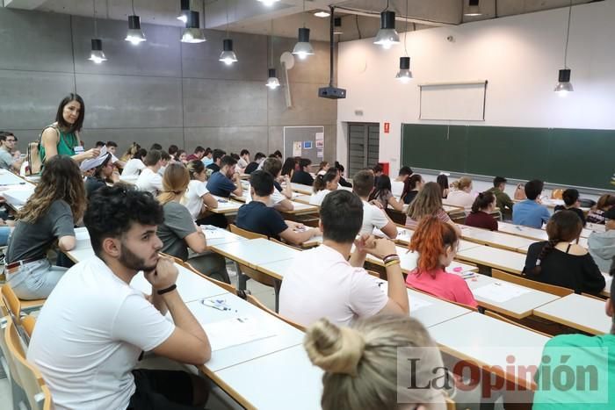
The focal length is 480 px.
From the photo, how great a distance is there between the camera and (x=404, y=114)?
1198 cm

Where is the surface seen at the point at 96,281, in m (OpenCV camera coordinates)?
(-0.77, 0.28, 1.74)

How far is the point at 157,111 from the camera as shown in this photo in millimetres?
11375

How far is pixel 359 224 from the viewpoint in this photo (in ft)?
8.02

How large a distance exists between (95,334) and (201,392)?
708 millimetres

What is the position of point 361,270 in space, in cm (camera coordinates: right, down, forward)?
(25, 31, 226)

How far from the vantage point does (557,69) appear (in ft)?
29.9

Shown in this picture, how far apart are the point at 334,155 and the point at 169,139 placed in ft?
16.3

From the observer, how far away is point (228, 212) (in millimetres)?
6156

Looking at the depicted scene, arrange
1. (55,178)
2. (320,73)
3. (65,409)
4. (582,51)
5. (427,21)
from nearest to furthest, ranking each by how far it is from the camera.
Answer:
(65,409)
(55,178)
(582,51)
(427,21)
(320,73)

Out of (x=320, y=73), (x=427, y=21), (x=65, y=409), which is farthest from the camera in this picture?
(x=320, y=73)

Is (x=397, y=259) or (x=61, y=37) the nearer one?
(x=397, y=259)

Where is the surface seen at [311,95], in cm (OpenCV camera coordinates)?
(11, -313, 1368)

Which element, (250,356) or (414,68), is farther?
(414,68)

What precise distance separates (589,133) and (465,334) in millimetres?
8006

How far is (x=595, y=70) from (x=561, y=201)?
2.62 metres

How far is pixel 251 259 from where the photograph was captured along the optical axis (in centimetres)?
370

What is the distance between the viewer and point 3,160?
840cm

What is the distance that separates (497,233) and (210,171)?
221 inches

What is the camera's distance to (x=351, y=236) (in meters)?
2.43

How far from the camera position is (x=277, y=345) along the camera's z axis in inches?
83.8

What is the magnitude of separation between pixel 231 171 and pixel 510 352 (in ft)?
20.1

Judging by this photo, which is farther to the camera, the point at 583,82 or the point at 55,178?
the point at 583,82
